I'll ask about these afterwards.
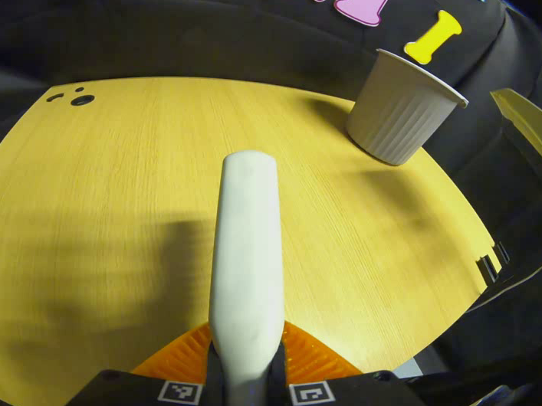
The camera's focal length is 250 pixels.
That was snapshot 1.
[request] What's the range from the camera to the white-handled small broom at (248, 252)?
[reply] 0.113 m.
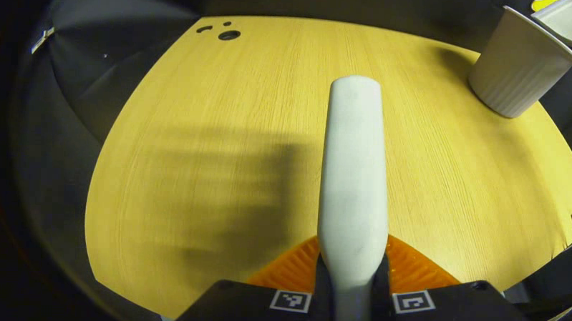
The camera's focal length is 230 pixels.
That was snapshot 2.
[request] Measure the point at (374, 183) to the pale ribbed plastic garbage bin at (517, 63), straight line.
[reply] 0.453 m.
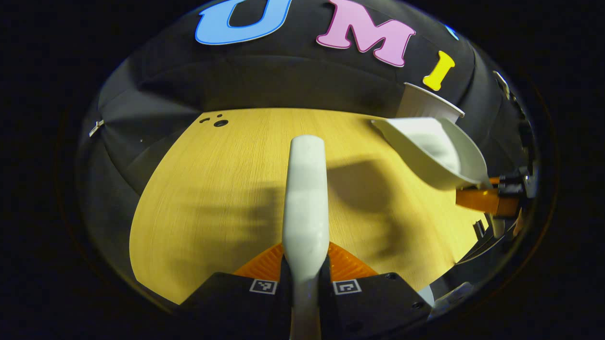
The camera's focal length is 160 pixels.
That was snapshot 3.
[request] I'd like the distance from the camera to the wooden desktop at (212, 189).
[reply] 0.277 m.
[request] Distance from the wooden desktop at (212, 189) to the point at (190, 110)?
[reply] 0.518 m.
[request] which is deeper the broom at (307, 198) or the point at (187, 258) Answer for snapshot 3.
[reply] The point at (187, 258).
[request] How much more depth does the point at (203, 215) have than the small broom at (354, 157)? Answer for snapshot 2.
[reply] 0.150 m.
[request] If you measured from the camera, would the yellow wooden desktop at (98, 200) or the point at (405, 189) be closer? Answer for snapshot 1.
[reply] The yellow wooden desktop at (98, 200).
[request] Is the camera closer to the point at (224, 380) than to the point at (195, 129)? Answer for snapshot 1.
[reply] Yes.
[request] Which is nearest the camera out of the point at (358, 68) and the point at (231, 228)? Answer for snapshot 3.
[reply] The point at (231, 228).
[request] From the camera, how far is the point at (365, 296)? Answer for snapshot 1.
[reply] 0.239 m.
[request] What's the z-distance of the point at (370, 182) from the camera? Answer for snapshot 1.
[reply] 0.388 m.
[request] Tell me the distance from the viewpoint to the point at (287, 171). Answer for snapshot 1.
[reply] 0.339 m.
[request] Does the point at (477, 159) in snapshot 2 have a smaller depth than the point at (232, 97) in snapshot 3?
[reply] Yes.
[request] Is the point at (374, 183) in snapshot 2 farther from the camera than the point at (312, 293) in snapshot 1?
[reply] No.
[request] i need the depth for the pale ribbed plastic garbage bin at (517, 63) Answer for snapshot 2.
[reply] 0.223 m.
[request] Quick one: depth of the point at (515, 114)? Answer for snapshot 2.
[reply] 0.308 m.
